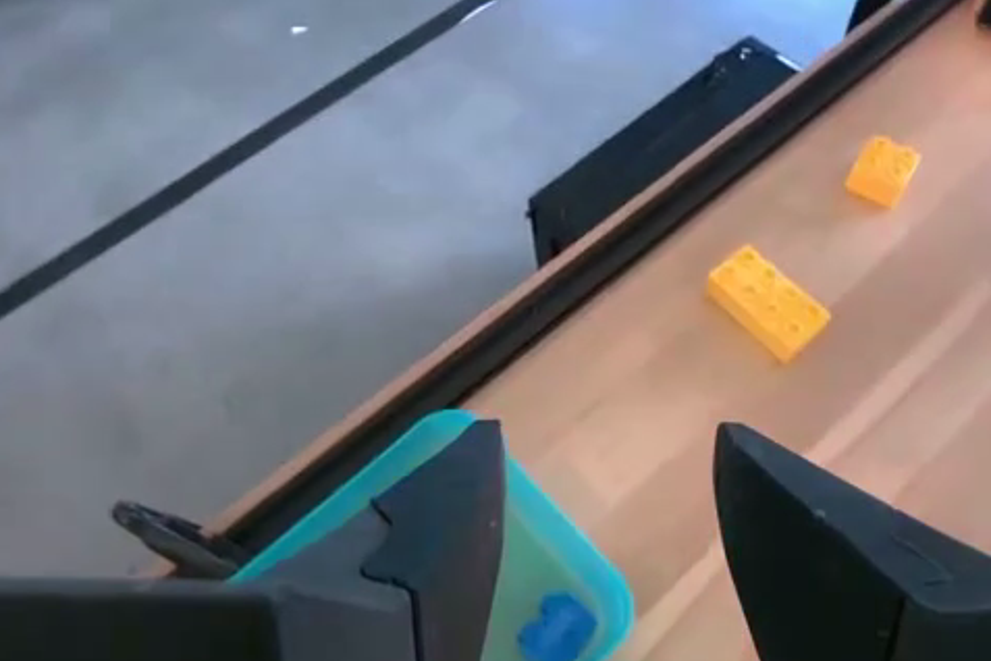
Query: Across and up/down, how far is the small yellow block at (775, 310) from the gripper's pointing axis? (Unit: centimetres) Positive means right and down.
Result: 11.7, 5.6
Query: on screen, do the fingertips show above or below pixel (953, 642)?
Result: above
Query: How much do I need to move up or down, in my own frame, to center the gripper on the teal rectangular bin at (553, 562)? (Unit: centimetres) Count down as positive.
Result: 15.3
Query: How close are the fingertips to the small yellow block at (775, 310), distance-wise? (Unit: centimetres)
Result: 29.4
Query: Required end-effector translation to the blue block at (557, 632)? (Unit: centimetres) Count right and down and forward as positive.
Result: -0.6, 14.7, 11.8
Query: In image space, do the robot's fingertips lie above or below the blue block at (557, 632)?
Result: above
